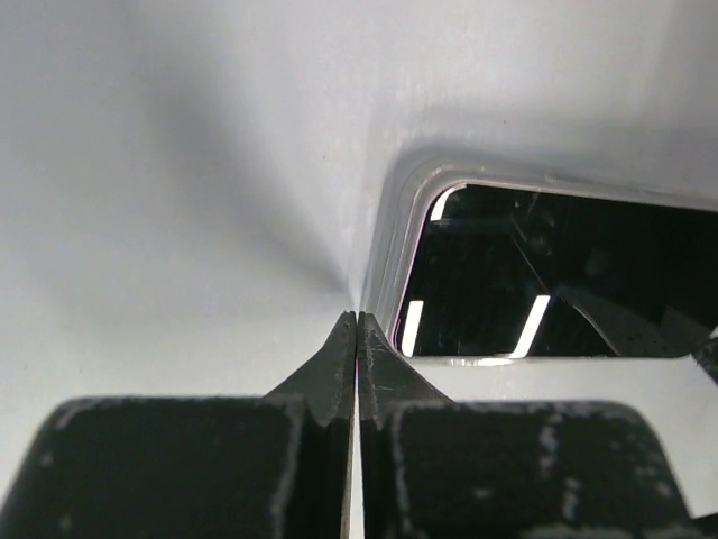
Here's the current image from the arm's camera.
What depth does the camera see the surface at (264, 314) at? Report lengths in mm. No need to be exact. 151
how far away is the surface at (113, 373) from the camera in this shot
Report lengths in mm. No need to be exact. 148
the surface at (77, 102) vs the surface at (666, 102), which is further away surface at (666, 102)
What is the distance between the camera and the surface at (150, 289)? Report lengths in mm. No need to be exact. 138
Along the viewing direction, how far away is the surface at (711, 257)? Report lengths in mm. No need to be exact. 171
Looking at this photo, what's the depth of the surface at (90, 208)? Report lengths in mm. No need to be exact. 124
